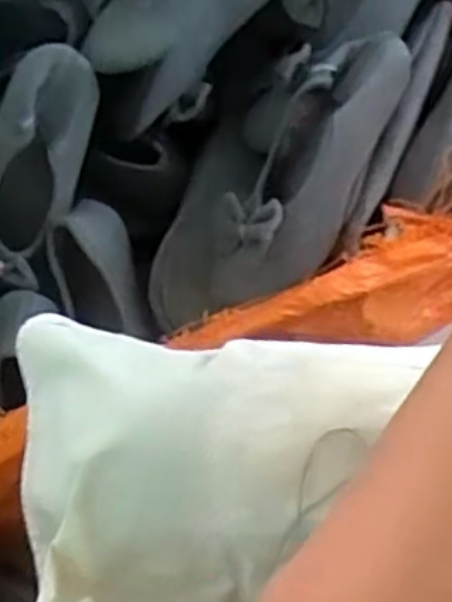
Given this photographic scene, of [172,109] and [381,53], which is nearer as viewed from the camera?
[381,53]

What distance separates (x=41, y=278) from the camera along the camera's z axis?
0.738 m

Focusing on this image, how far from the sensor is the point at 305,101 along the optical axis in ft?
2.376

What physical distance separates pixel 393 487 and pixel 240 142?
0.532m

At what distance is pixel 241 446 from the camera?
423 millimetres

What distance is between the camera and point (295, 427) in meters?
0.427

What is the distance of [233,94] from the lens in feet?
2.842

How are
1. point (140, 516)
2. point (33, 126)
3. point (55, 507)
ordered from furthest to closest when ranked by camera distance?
point (33, 126) > point (55, 507) > point (140, 516)

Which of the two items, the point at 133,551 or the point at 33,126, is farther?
the point at 33,126

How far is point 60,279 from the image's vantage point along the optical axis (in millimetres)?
732

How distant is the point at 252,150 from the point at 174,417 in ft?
1.377

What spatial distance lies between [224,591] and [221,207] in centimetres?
34.9

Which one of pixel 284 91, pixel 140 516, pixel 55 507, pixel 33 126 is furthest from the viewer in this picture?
pixel 284 91

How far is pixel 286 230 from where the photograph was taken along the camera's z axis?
67.7cm

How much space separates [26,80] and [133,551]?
42.2 centimetres

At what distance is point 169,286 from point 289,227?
0.368ft

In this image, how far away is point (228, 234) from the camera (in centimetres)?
70.3

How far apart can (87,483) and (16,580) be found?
336 millimetres

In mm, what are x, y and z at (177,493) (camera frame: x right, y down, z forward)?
(-24, 97, 420)

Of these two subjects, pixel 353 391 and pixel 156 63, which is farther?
pixel 156 63

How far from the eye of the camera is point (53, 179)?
0.715 m

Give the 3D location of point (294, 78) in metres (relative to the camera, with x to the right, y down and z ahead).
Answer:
(0.056, -0.188, 0.760)

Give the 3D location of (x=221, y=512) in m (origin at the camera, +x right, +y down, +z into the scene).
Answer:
(-0.002, 0.106, 0.418)
